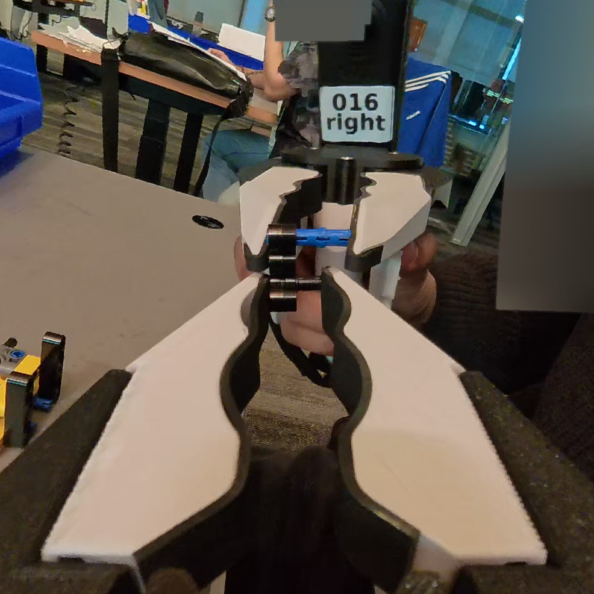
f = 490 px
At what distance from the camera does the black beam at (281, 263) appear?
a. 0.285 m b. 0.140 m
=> b
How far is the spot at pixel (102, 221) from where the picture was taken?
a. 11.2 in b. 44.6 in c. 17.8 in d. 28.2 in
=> c
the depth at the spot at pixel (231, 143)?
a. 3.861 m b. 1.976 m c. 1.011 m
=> b
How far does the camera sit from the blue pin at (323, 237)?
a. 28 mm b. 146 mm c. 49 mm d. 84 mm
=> b
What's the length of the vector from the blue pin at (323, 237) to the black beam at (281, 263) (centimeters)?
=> 1.6 cm.
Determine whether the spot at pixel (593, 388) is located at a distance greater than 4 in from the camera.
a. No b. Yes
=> b
